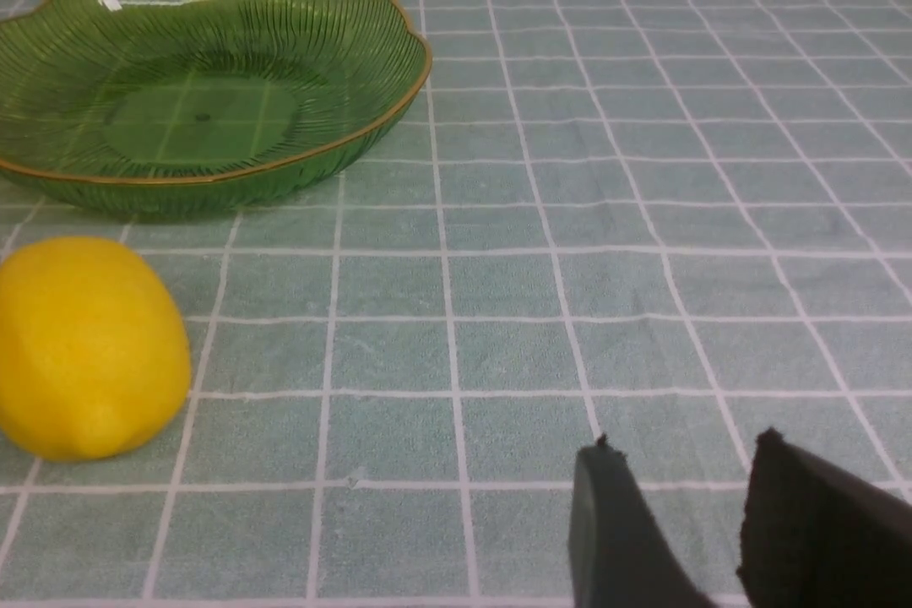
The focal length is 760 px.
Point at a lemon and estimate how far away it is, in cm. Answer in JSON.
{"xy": [80, 349], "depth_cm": 23.4}
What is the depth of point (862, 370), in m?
0.293
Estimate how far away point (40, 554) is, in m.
0.238
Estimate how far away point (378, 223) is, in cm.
36.3
